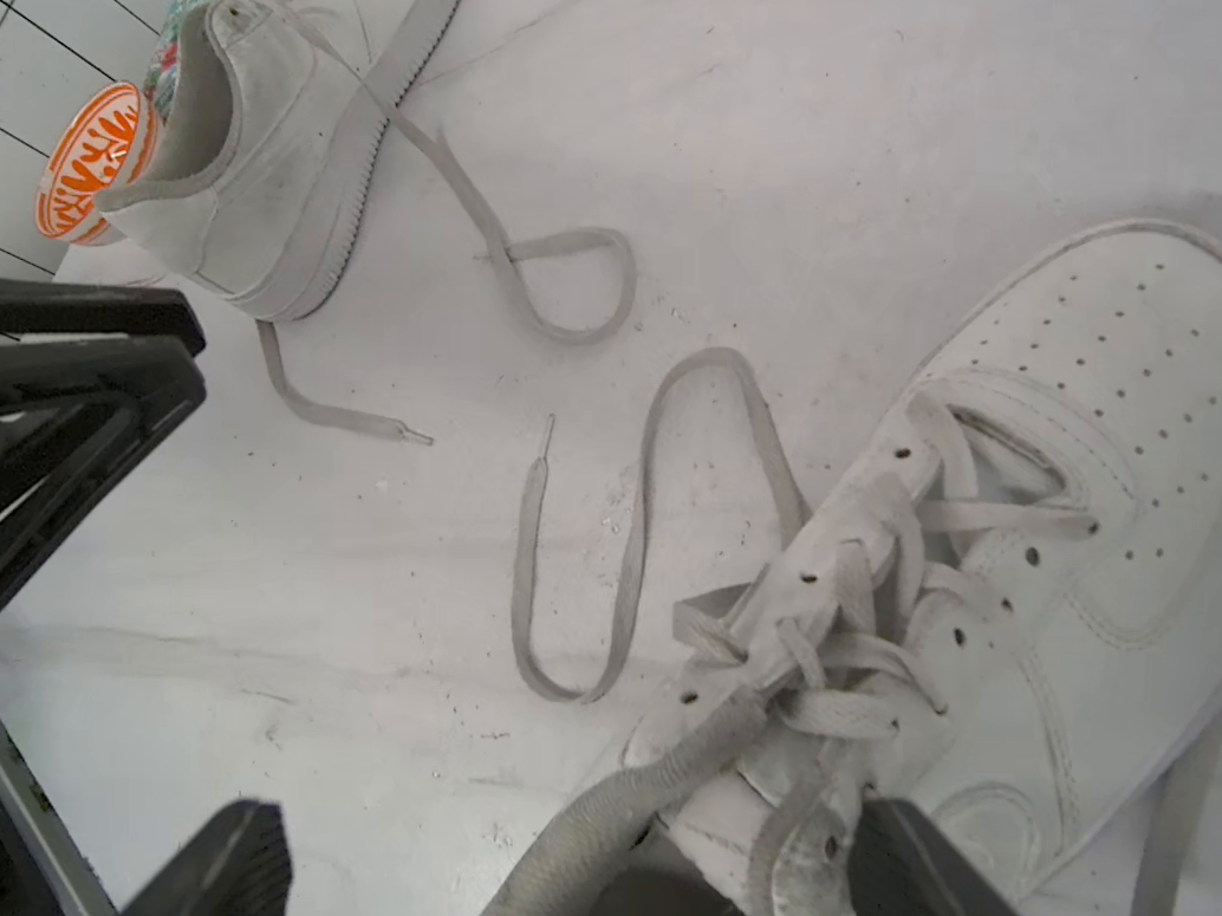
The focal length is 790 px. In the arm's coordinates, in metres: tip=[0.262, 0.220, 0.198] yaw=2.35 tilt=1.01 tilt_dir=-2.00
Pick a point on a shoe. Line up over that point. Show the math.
Shoe: pixel (996, 634)
Spot straight below the gripper: (754, 830)
Error right in the image ≈ 0.047 m
Error up in the image ≈ 0.035 m
Image right, in the arm's axes = (cos(yaw), sin(yaw)) = (cos(2.35), sin(2.35)) = (-0.703, 0.711)
Image up, in the arm's axes = (-sin(yaw), cos(yaw)) = (-0.711, -0.703)
Move = error right · image right + error up · image up = 0.047 · (-0.703, 0.711) + 0.035 · (-0.711, -0.703) = (-0.058, 0.009) m
Goal = tip + move = (0.262, 0.220) + (-0.058, 0.009) = (0.204, 0.229) m
Length of the move = √((-0.058)² + 0.009²) = 0.059 m
Lined up before the move (within 0.02 m)? 0.059 ≥ 0.02, so no
